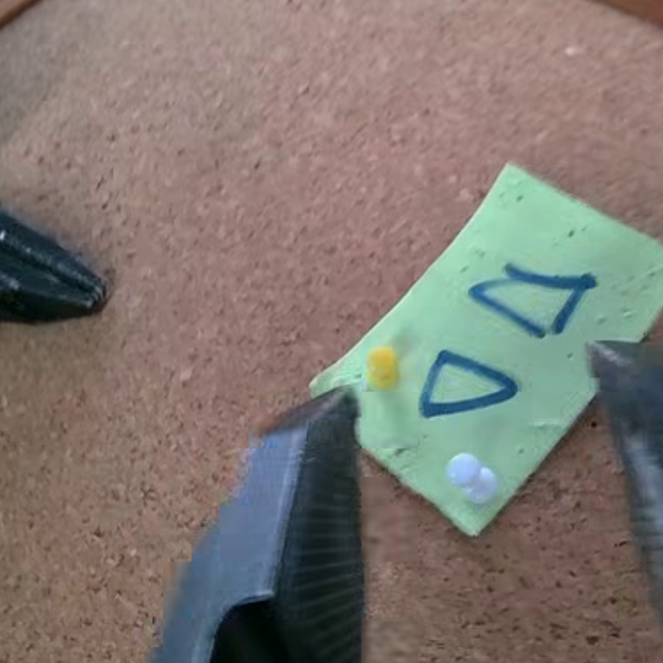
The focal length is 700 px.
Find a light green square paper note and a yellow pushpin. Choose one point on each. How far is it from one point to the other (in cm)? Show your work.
Light green square paper note: pixel (509, 348), depth ≈ 16.7 cm
Yellow pushpin: pixel (382, 367), depth ≈ 16.9 cm
Gap in the image plane ≈ 3.1 cm
Depth gap = 16.9 - 16.7 = 0.2 cm
Straight-line distance = √(gap in the image plane² + depth gap²) = √(3.1² + 0.2²) = 3.1 cm
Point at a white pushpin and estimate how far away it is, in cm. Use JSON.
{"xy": [468, 475], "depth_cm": 15.4}
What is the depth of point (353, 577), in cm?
9.0
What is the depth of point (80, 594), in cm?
15.6
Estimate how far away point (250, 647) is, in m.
0.07
